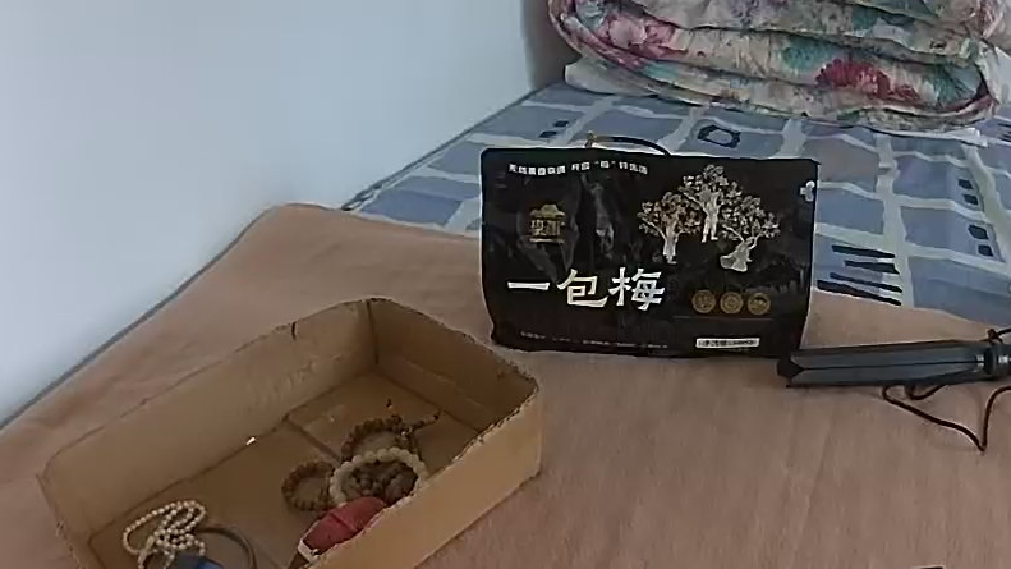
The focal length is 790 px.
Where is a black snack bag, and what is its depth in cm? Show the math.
Position in the image: (606, 248)
Edges: (482, 244), (811, 260)
Size in pixels = √((811 − 482)² + (260 − 244)²) = 329 px
Actual size ≈ 23.4 cm
Distance from the camera = focal length × actual size ÷ size in pixels = 790 × 23.4 ÷ 329 = 56.2 cm
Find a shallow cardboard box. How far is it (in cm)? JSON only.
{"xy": [223, 439], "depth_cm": 46.5}
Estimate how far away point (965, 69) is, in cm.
102.4
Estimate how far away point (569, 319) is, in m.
0.571
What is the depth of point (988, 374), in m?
0.534
